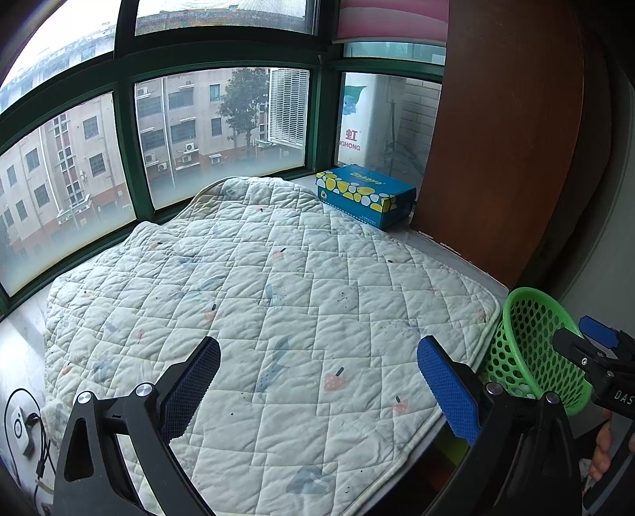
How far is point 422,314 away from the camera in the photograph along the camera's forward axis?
0.37 metres

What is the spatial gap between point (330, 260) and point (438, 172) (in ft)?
1.03

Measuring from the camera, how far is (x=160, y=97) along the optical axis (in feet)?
1.33

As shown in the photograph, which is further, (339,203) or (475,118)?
(339,203)

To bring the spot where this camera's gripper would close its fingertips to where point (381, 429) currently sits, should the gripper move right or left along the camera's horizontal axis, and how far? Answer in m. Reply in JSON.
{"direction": "right", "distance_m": 0.076}

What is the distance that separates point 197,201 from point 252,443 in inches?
23.24

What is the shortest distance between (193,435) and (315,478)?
14.8 cm

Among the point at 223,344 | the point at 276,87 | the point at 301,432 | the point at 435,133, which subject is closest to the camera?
the point at 301,432

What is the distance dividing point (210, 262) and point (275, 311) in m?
0.18

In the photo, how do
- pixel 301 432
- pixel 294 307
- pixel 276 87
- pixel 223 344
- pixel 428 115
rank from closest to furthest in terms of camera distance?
pixel 301 432, pixel 223 344, pixel 294 307, pixel 276 87, pixel 428 115

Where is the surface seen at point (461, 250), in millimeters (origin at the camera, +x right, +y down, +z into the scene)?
(337, -46, 499)

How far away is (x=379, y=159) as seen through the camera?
1.03m

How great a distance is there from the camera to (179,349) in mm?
300

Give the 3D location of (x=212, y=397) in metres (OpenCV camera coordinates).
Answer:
(-0.131, 0.159, 0.255)

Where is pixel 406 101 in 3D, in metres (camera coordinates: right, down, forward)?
(0.465, -0.877, 0.984)

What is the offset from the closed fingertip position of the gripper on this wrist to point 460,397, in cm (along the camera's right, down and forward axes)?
(5.1, 1.0, -6.4)

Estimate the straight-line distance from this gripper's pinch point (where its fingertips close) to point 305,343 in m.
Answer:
0.21

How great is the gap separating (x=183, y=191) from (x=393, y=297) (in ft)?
2.08

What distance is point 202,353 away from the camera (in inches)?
3.58

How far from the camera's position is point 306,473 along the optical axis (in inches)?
7.66

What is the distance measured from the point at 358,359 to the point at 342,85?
86.1 cm

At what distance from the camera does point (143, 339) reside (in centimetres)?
30.2

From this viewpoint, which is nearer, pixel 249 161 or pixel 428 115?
pixel 249 161

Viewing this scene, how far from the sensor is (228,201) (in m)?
0.62

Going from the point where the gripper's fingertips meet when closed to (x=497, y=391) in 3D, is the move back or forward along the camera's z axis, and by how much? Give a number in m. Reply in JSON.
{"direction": "back", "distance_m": 0.070}

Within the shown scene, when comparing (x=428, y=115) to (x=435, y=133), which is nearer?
(x=435, y=133)

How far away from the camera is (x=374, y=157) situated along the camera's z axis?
3.368ft
